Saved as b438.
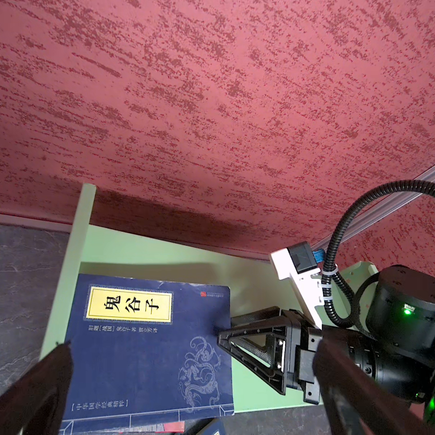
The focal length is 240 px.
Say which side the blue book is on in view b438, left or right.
left
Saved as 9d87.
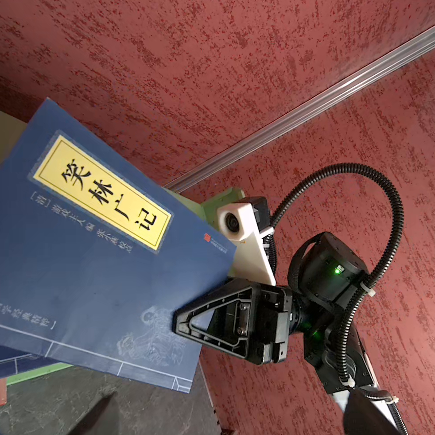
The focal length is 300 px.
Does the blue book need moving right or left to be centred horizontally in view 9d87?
right
